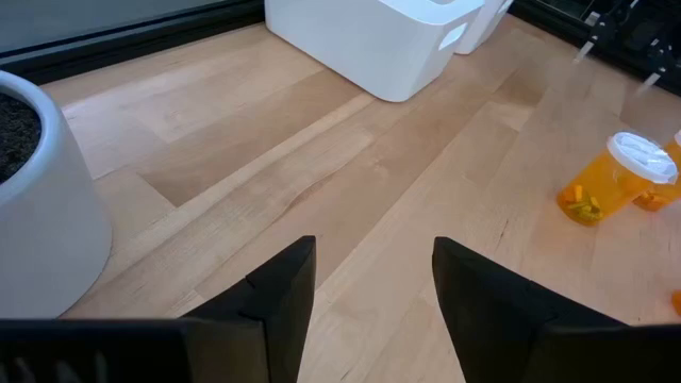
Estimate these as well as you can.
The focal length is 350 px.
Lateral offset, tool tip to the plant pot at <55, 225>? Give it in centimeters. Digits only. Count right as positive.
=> -11.7
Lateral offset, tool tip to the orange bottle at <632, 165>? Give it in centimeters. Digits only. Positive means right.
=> 18.8
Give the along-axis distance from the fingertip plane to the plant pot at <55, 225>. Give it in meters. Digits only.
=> 0.019
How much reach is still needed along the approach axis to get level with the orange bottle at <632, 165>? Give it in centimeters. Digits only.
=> 13.2
